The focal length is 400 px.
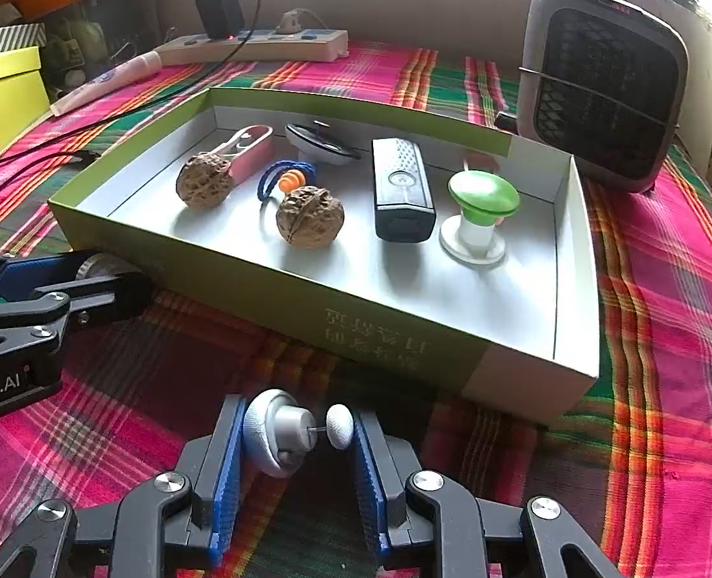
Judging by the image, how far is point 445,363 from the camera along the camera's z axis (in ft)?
0.396

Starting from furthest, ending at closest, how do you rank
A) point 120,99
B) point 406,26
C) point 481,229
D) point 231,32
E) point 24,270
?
point 406,26 → point 231,32 → point 120,99 → point 481,229 → point 24,270

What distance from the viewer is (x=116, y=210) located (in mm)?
195

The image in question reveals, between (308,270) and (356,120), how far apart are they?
110 millimetres

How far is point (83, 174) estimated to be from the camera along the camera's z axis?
0.541ft

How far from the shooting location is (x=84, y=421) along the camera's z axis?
0.382ft

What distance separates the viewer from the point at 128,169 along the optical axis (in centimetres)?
19.6

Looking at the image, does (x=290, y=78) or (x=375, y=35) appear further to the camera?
(x=375, y=35)

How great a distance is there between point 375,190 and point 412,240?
0.028 meters

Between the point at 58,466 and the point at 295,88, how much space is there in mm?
327

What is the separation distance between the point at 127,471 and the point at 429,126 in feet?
0.729

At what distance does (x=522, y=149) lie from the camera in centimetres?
20.2

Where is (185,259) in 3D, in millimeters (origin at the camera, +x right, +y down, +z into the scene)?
(-61, -11, 134)

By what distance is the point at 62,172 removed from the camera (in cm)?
24.1

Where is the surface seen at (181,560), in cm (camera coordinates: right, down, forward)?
(-3.1, 5.2, 5.7)

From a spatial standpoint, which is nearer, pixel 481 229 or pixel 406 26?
pixel 481 229

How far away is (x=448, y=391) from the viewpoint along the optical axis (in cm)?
13.1

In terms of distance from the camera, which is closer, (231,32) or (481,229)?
(481,229)

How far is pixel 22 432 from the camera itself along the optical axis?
0.355ft

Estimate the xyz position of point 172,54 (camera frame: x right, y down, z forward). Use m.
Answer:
(-0.225, -0.314, 0.412)

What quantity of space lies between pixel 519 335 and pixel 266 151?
17.1 cm

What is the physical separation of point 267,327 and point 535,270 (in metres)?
0.126

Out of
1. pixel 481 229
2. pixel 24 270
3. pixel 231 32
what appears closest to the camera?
pixel 24 270
